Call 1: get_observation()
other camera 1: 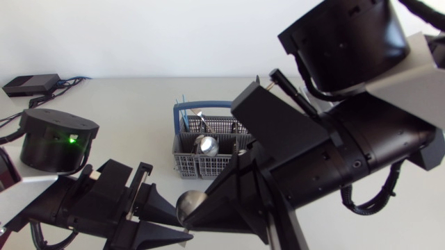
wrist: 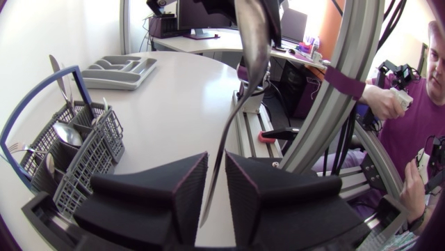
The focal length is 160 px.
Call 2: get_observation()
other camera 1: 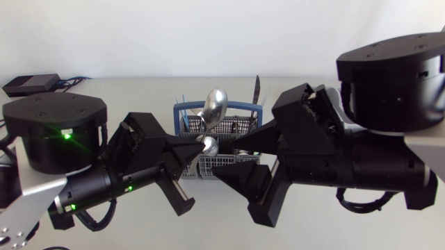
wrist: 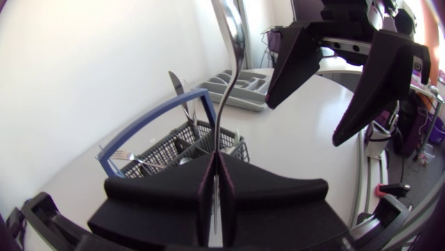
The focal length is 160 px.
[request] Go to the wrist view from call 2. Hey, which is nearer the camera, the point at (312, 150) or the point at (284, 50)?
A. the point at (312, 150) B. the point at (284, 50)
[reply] B
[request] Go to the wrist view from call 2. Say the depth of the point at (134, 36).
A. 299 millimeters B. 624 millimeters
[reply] B
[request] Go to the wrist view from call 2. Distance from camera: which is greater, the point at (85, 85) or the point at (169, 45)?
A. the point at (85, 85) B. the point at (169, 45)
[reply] B
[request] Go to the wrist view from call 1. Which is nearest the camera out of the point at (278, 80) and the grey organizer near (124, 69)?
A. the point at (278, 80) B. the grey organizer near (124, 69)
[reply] B
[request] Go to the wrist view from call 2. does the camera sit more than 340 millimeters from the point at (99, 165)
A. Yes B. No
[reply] A
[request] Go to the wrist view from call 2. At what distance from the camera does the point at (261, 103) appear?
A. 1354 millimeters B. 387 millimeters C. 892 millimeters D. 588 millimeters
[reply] D
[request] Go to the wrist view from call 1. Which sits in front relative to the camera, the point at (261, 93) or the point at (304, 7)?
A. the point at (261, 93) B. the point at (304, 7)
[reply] A
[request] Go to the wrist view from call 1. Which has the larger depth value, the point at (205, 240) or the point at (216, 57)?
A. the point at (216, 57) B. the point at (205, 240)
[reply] A
